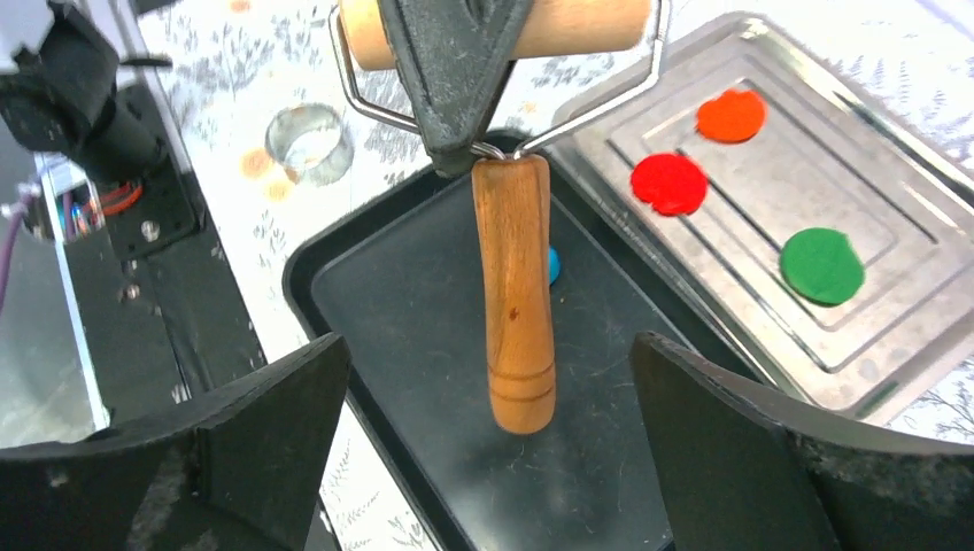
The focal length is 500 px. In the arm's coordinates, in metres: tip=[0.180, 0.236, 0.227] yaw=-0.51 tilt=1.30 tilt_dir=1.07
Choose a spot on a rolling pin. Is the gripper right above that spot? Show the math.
Rolling pin: pixel (573, 25)
Going straight down, the gripper lands at: (497, 379)
Error right in the picture ≈ 0.029 m
Error up in the picture ≈ 0.087 m
Picture right, in the arm's axes = (cos(yaw), sin(yaw)) = (cos(-0.51), sin(-0.51)) = (0.873, -0.488)
Picture up, in the arm's axes = (-sin(yaw), cos(yaw)) = (0.488, 0.873)
Move = error right × picture right + error up × picture up = 0.029 × (0.873, -0.488) + 0.087 × (0.488, 0.873) = (0.068, 0.062) m
Goal = tip + move = (0.180, 0.236) + (0.068, 0.062) = (0.248, 0.298) m
Distance to move = √(0.068² + 0.062²) = 0.092 m
Lined up (within 0.02 m)? 0.092 ≥ 0.02, so no
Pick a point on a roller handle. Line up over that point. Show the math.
Roller handle: pixel (512, 183)
Going straight down, the gripper lands at: (497, 379)
Error right in the picture ≈ 0.009 m
Error up in the picture ≈ 0.052 m
Picture right, in the arm's axes = (cos(yaw), sin(yaw)) = (cos(-0.51), sin(-0.51)) = (0.873, -0.488)
Picture up, in the arm's axes = (-sin(yaw), cos(yaw)) = (0.488, 0.873)
Move = error right × picture right + error up × picture up = 0.009 × (0.873, -0.488) + 0.052 × (0.488, 0.873) = (0.033, 0.041) m
Goal = tip + move = (0.180, 0.236) + (0.033, 0.041) = (0.213, 0.277) m
Distance to move = √(0.033² + 0.041²) = 0.053 m
Lined up before the move (within 0.02 m)? 0.053 ≥ 0.02, so no
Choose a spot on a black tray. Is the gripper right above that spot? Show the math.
Black tray: pixel (553, 490)
Going straight down, the gripper lands at: (497, 379)
Error right in the picture ≈ 0.028 m
Error up in the picture ≈ -0.035 m
Picture right, in the arm's axes = (cos(yaw), sin(yaw)) = (cos(-0.51), sin(-0.51)) = (0.873, -0.488)
Picture up, in the arm's axes = (-sin(yaw), cos(yaw)) = (0.488, 0.873)
Move = error right × picture right + error up × picture up = 0.028 × (0.873, -0.488) + (-0.035) × (0.488, 0.873) = (0.007, -0.044) m
Goal = tip + move = (0.180, 0.236) + (0.007, -0.044) = (0.187, 0.192) m
Distance to move = √(0.007² + (-0.044)²) = 0.045 m
Lined up (within 0.02 m)? 0.045 ≥ 0.02, so no
